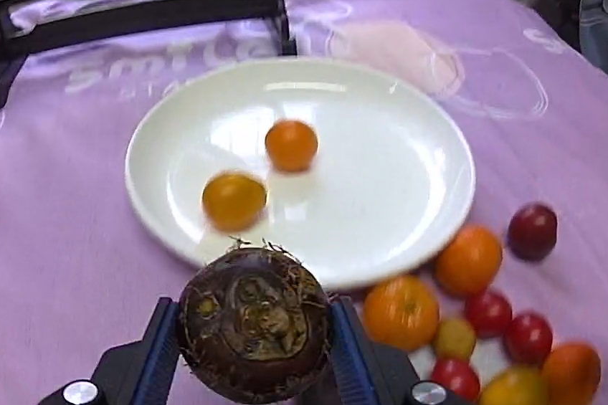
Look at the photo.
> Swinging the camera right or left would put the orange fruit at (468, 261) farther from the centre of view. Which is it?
Left
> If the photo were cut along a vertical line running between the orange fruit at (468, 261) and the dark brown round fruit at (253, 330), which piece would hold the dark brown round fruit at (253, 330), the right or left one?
Left
